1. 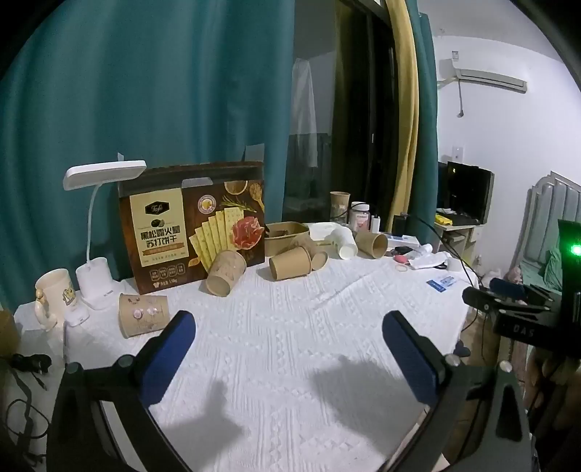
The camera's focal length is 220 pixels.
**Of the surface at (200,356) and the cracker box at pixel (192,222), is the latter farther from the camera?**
yes

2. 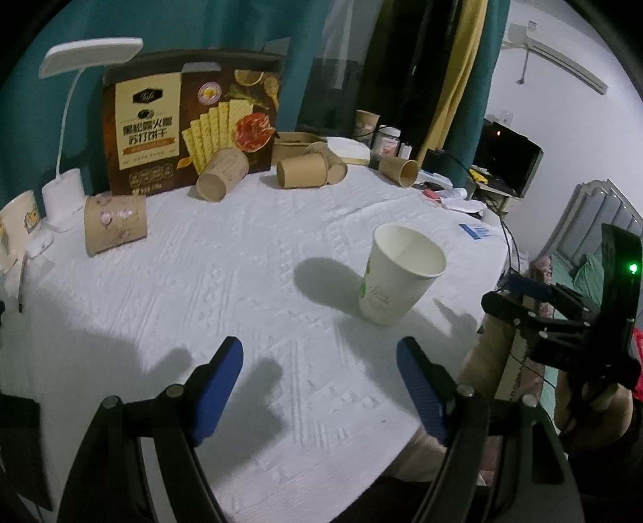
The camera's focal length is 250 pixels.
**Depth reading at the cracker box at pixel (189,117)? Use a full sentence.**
The range from the camera to the cracker box at pixel (189,117) is 31.5 cm.

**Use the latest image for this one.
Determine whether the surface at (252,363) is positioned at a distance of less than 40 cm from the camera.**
yes

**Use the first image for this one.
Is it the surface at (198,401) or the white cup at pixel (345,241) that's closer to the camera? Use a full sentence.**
Out of the surface at (198,401) and the white cup at pixel (345,241), closest to the camera is the surface at (198,401).

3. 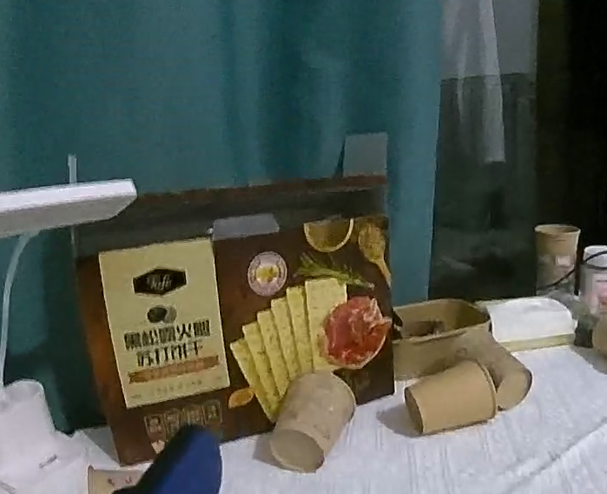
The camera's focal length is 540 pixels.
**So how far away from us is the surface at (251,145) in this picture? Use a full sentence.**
From the lens, the surface at (251,145) is about 67.2 cm away.

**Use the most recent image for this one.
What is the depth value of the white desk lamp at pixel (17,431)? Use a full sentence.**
The white desk lamp at pixel (17,431) has a depth from the camera of 48.0 cm.

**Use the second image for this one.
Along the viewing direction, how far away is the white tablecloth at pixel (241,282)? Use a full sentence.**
Measured from the camera, the white tablecloth at pixel (241,282) is 25.7 cm away.

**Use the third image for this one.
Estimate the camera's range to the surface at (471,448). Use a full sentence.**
The distance between the lens and the surface at (471,448) is 49.5 cm.

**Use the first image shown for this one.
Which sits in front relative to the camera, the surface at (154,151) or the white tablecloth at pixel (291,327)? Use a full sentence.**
The surface at (154,151) and the white tablecloth at pixel (291,327) differ in depth, and the closer of them is the white tablecloth at pixel (291,327).

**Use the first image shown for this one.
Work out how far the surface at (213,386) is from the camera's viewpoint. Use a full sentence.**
The camera sees the surface at (213,386) at a depth of 24.7 cm.

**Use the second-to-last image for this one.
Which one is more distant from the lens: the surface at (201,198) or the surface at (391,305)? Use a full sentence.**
Between the surface at (201,198) and the surface at (391,305), the object deeper in the scene is the surface at (201,198).

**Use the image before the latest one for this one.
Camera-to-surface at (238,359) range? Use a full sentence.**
The scene depth at the surface at (238,359) is 11.0 cm.

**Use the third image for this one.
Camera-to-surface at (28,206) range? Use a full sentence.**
Seen from the camera, the surface at (28,206) lies at a depth of 34.4 cm.

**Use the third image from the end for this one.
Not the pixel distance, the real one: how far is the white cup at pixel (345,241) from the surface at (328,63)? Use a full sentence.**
The direct distance between the white cup at pixel (345,241) and the surface at (328,63) works out to 141.3 cm.

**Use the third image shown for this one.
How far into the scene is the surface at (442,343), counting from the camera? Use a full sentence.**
The surface at (442,343) appears at a camera distance of 65.0 cm.

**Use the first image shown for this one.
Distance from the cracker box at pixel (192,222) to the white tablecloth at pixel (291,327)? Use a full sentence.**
The white tablecloth at pixel (291,327) and the cracker box at pixel (192,222) sit about 29.7 cm from each other.

